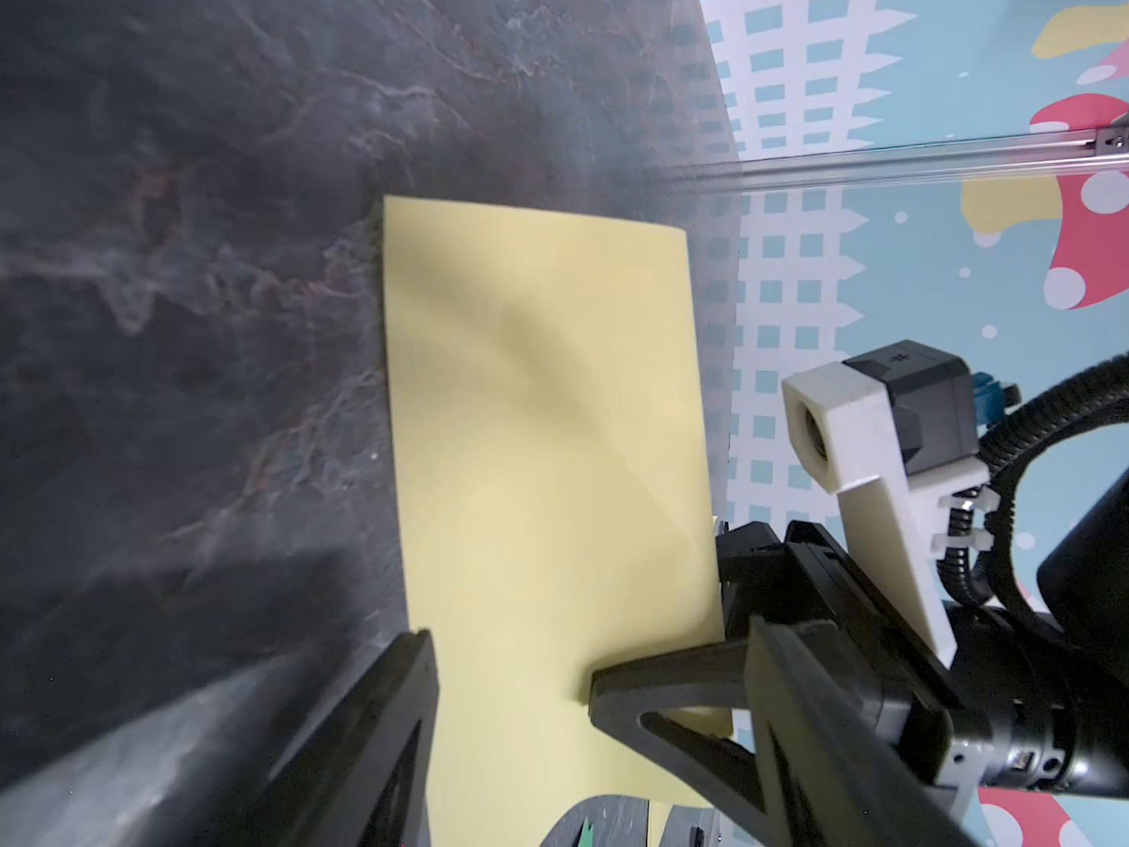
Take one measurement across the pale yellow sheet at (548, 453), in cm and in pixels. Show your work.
Physical span ≈ 16.1 cm
Edge pixels: (527, 210), (580, 799)
Span in the image = √((580 - 527)² + (799 - 210)²) = 591 px
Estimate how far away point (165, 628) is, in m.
0.065
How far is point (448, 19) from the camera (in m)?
0.111
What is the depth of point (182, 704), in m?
0.067
